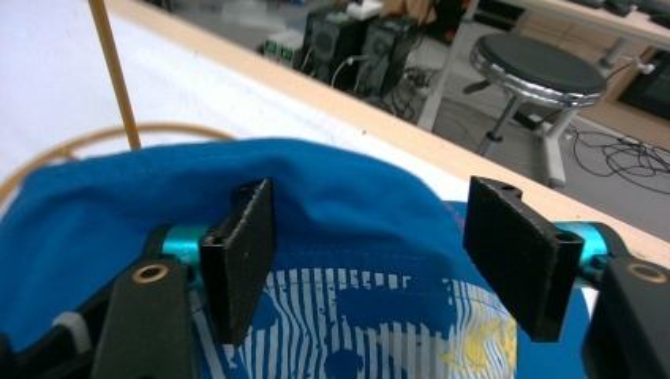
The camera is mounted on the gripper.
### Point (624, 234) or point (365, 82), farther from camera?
Point (365, 82).

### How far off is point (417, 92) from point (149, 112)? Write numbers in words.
One hundred seventy-five centimetres.

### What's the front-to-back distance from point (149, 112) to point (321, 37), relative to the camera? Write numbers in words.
One hundred seventeen centimetres.

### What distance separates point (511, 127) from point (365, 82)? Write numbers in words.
Eighty-two centimetres.

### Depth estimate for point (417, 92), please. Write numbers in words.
One hundred eighty-five centimetres.

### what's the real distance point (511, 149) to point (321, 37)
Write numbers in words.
One hundred two centimetres.

